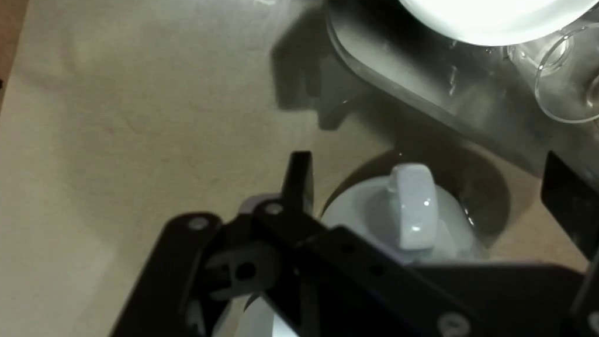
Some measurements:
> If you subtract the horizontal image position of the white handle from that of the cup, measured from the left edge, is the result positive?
yes
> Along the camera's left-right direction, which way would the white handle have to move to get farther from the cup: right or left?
left
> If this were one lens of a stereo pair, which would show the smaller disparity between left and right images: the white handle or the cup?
the cup
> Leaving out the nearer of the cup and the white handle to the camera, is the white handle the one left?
no
